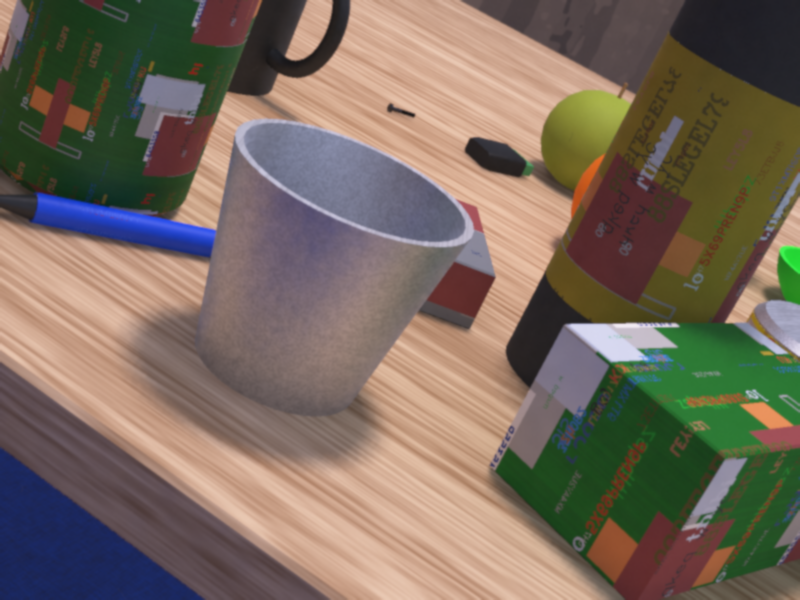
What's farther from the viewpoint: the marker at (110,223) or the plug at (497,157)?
the plug

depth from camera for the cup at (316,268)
39.7 centimetres

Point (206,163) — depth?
60.1 centimetres

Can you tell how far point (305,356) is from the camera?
41.6 centimetres

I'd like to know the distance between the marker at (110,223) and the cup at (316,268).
12.1 centimetres

